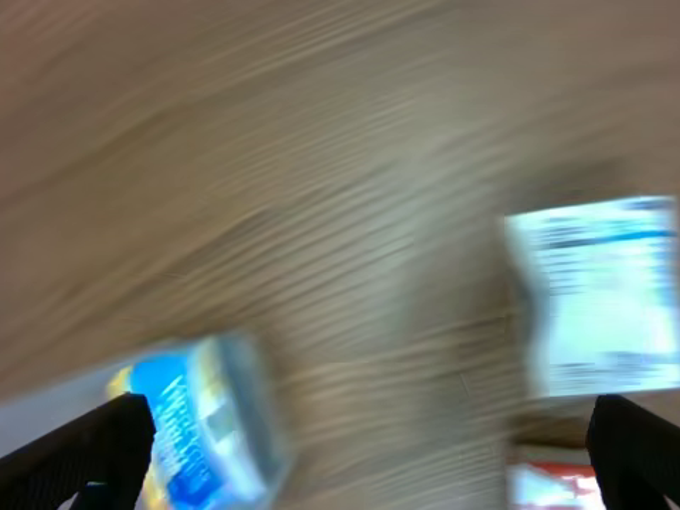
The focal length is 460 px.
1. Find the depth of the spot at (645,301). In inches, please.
Depth: 9.5 inches.
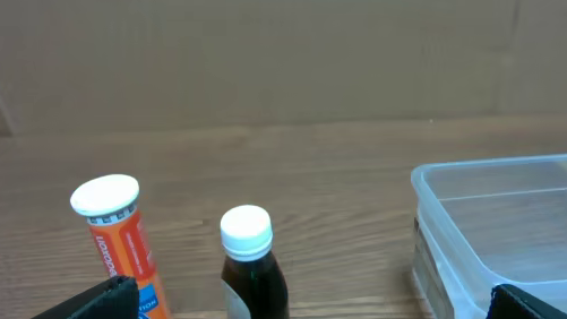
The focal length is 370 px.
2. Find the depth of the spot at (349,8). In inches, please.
Depth: 21.3 inches.
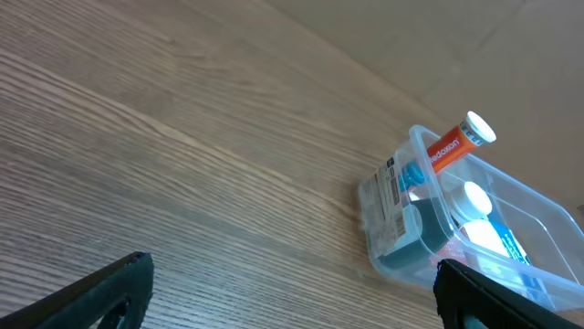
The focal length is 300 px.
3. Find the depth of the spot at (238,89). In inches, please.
Depth: 13.3 inches.
